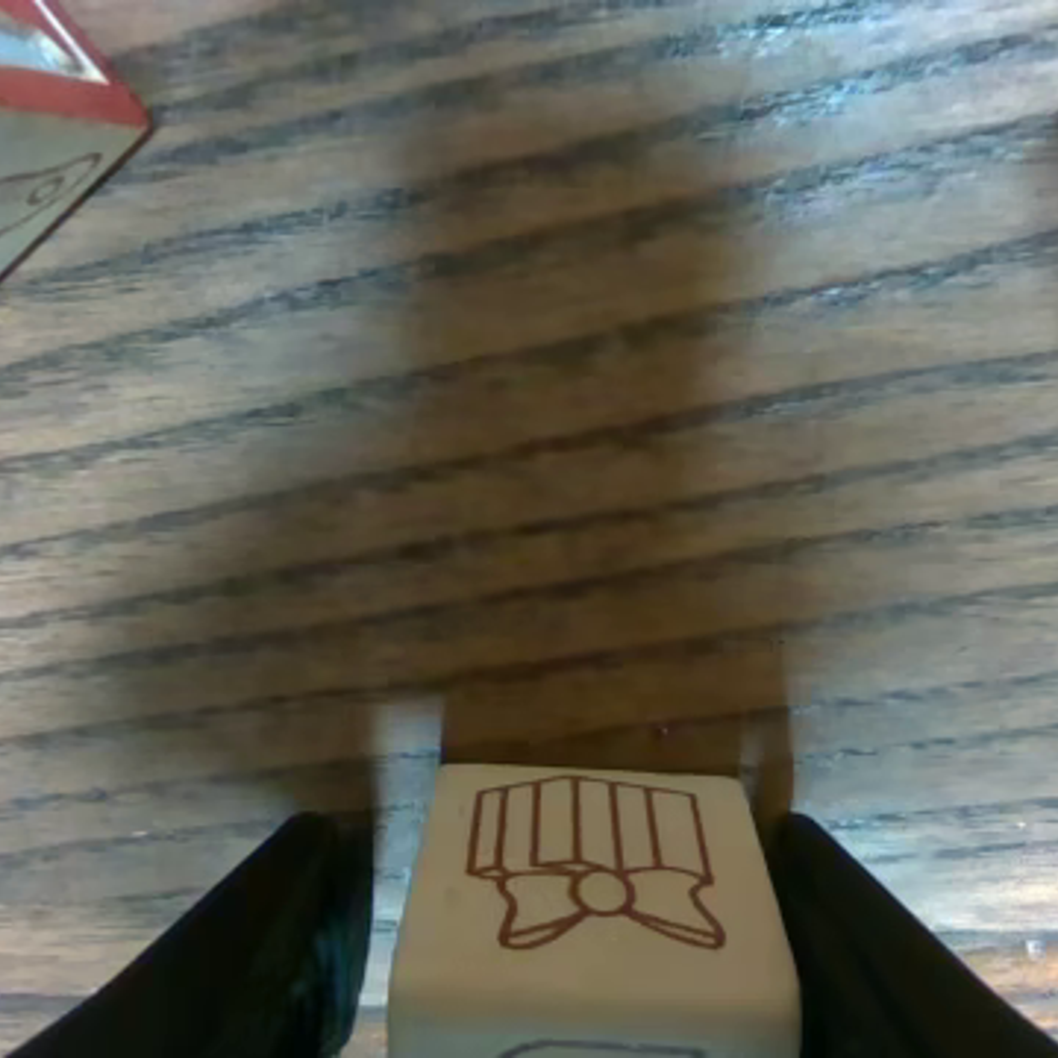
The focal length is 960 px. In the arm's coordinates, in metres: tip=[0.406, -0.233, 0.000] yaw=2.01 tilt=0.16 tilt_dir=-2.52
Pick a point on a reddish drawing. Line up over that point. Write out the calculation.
Reddish drawing: pixel (583, 841)
Spot straight below the gripper: (523, 844)
Gap right in the image ~ 0.006 m
Gap up in the image ~ 0.010 m
Image right, in the arm's axes = (cos(yaw), sin(yaw)) = (cos(2.01), sin(2.01)) = (-0.425, 0.905)
Image up, in the arm's axes = (-sin(yaw), cos(yaw)) = (-0.905, -0.425)
Move = gap right * image right + gap up * image up = 0.006 * (-0.425, 0.905) + 0.010 * (-0.905, -0.425) = (-0.012, 0.001) m
Goal = tip + move = (0.406, -0.233) + (-0.012, 0.001) = (0.394, -0.232) m
Length of the move = sqrt((-0.012)**2 + 0.001**2) = 0.012 m
Lined up before moving (within 0.02 m)? 0.012 < 0.02, so yes
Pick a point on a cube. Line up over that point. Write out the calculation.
Cube: pixel (592, 936)
Spot straight below the gripper: (523, 844)
Gap right in the image ~ 0.006 m
Gap up in the image ~ 0.009 m, ignoring height (the point only appears below the landing spot because of the viewpoint)
Image right, in the arm's axes = (cos(yaw), sin(yaw)) = (cos(2.01), sin(2.01)) = (-0.425, 0.905)
Image up, in the arm's axes = (-sin(yaw), cos(yaw)) = (-0.905, -0.425)
Move = gap right * image right + gap up * image up = 0.006 * (-0.425, 0.905) + 0.009 * (-0.905, -0.425) = (-0.011, 0.002) m
Goal = tip + move = (0.406, -0.233) + (-0.011, 0.002) = (0.395, -0.231) m
Length of the move = sqrt((-0.011)**2 + 0.002**2) = 0.011 m
Lined up before moving (within 0.02 m)? 0.011 < 0.02, so yes
